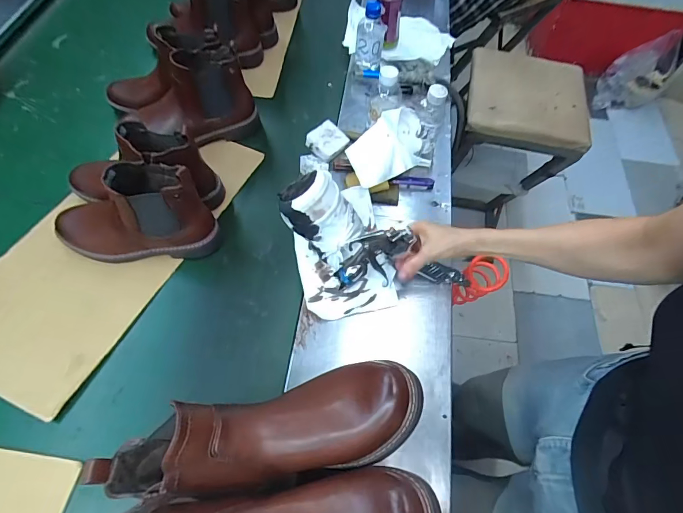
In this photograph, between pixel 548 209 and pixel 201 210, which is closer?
pixel 201 210

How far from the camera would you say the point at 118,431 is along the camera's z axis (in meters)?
0.531

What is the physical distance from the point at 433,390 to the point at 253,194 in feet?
1.566

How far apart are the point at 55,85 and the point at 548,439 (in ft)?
3.579

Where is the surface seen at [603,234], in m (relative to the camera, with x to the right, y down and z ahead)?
(0.304, -0.026, 0.410)

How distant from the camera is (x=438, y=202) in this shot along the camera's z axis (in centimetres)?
67.3

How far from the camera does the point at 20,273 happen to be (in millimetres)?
615

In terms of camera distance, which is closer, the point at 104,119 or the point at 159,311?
the point at 159,311

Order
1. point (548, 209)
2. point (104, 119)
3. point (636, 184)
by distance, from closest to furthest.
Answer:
point (104, 119), point (548, 209), point (636, 184)

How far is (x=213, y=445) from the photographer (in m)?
0.312

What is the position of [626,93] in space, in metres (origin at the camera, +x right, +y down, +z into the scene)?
(1.636, -0.935, 1.985)

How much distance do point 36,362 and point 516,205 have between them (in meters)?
1.743

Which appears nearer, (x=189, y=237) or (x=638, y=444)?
(x=638, y=444)

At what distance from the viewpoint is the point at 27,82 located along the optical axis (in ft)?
2.730

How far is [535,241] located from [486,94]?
68.6 cm

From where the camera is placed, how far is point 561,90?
88.1 cm

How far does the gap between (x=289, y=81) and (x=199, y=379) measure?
2.201 ft

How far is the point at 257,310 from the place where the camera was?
60.2 centimetres

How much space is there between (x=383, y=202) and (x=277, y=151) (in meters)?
0.280

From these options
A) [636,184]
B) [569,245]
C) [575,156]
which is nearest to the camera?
[569,245]

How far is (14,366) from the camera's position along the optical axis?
22.13 inches

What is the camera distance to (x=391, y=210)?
25.86 inches

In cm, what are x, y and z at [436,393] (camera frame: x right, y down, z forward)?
(13.6, 19.1, 53.0)
